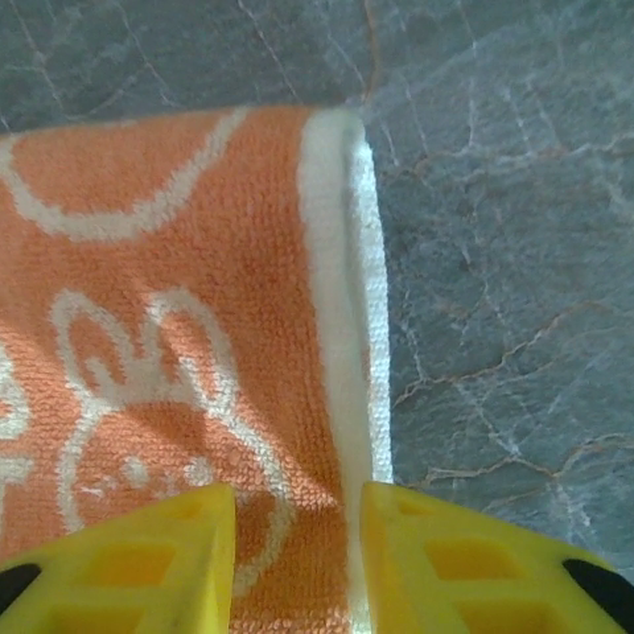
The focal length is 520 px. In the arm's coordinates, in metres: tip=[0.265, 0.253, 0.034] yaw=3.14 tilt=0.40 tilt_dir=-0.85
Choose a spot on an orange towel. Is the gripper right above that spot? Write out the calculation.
Orange towel: pixel (130, 313)
Going straight down, the gripper lands at: (305, 492)
Error right in the picture: about -0.035 m
Error up in the picture: about 0.033 m
Picture right, in the arm's axes = (cos(yaw), sin(yaw)) = (cos(3.14), sin(3.14)) = (-1.000, 0.002)
Picture up, in the arm's axes = (-sin(yaw), cos(yaw)) = (-0.002, -1.000)
Move = error right * picture right + error up * picture up = -0.035 * (-1.000, 0.002) + 0.033 * (-0.002, -1.000) = (0.035, -0.033) m
Target = tip + move = (0.265, 0.253) + (0.035, -0.033) = (0.300, 0.220) m
Length of the move = sqrt(0.035^2 + (-0.033)^2) = 0.048 m
Lined up (within 0.02 m)? 0.048 >= 0.02, so no
